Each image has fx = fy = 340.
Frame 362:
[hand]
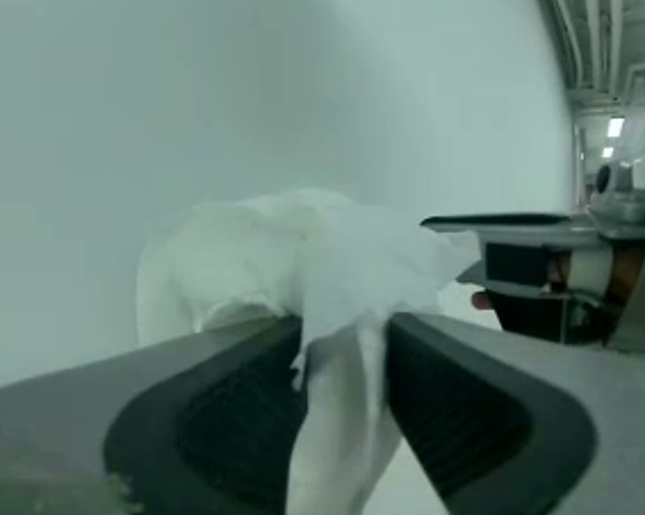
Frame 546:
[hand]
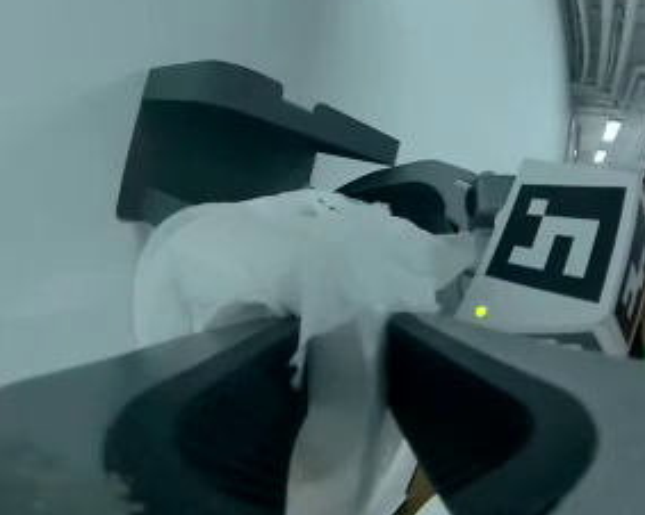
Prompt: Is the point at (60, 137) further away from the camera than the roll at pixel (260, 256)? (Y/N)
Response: Y

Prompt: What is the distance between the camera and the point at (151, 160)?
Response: Around 8.2 inches

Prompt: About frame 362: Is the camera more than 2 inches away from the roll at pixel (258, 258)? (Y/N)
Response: Y

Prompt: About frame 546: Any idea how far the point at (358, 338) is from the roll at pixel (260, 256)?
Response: Around 1.4 inches

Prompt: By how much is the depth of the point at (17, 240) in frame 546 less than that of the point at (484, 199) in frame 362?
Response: 22.4 inches

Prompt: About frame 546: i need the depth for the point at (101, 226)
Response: Around 7.9 inches

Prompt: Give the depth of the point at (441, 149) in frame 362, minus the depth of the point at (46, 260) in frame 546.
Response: 13.7 inches

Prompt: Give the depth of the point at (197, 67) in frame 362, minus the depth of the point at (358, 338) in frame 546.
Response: 4.4 inches

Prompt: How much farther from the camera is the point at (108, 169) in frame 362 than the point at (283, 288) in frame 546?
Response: 3.7 inches

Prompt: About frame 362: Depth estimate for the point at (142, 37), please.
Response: Around 6.8 inches

